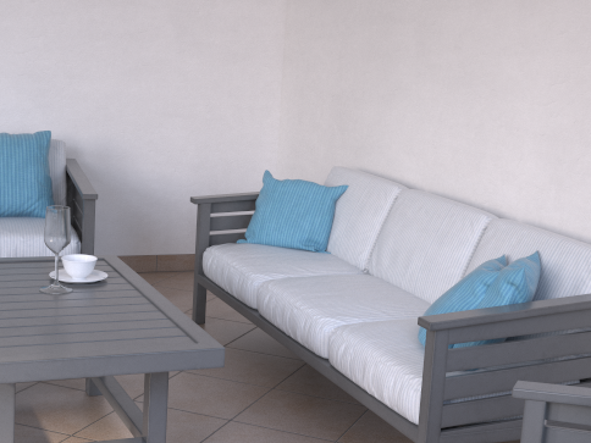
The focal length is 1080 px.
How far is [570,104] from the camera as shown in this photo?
12.5ft

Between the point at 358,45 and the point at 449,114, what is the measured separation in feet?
3.02

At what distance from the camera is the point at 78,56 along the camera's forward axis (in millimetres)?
5661

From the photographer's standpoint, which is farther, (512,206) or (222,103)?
(222,103)

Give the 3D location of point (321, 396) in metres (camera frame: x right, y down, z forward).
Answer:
(0.10, 0.67, 4.18)

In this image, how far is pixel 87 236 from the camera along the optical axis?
4.95m

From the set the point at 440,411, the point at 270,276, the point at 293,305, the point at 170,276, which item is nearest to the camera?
the point at 440,411

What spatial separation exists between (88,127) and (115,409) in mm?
2412

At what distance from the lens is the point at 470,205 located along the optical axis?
439 centimetres

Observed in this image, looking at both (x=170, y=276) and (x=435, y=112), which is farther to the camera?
(x=170, y=276)

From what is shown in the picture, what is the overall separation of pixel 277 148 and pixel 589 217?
276 centimetres

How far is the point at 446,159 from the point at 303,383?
1.12m

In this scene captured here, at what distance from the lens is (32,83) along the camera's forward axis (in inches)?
220

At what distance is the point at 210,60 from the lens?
5948 millimetres

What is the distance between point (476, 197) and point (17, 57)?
2562mm

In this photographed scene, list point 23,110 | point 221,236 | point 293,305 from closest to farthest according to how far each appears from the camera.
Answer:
point 293,305
point 221,236
point 23,110

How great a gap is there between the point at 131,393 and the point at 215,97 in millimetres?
2347

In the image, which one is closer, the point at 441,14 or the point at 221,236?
the point at 441,14

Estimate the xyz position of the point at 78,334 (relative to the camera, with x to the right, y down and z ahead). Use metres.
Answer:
(-0.63, 0.33, 3.17)

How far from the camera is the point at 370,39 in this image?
516cm

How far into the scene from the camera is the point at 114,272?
3.97m

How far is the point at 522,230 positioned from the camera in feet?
12.3

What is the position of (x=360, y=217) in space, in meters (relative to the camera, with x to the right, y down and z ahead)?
(0.28, -0.02, 4.69)
